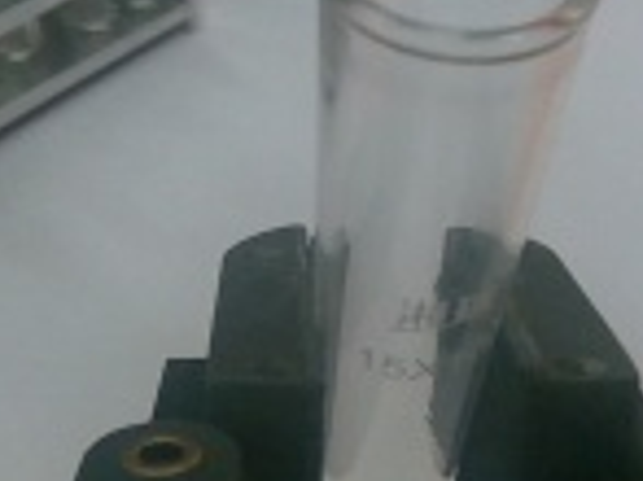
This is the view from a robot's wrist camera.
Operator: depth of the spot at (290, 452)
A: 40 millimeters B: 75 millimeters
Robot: B
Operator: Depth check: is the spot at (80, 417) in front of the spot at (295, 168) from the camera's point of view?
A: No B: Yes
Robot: B
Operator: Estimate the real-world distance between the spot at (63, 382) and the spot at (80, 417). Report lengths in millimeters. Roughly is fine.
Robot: 13 millimeters
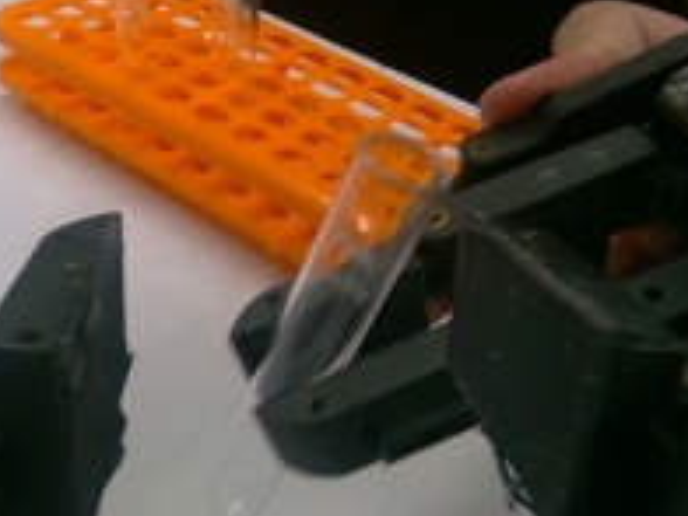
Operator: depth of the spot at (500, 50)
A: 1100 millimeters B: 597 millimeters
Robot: A
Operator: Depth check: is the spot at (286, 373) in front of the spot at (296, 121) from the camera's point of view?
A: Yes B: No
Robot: A
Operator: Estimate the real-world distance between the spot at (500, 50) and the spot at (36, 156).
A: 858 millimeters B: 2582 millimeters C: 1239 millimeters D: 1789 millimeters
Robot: A
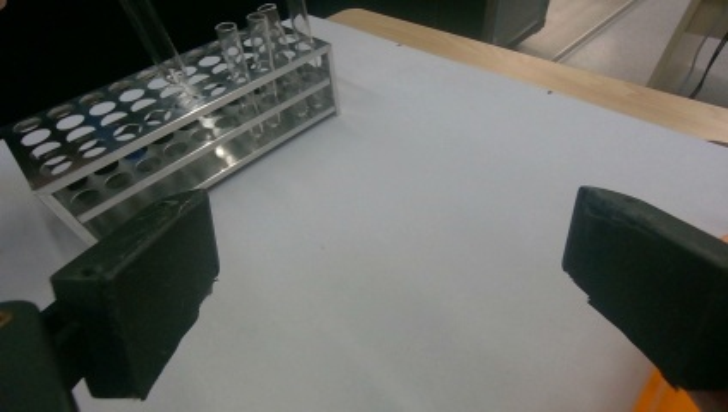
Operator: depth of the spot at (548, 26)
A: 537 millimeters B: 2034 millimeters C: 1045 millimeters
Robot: B
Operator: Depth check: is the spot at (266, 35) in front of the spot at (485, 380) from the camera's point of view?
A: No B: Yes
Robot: A
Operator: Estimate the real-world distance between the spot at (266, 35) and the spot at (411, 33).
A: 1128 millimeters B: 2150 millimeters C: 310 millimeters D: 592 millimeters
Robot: C
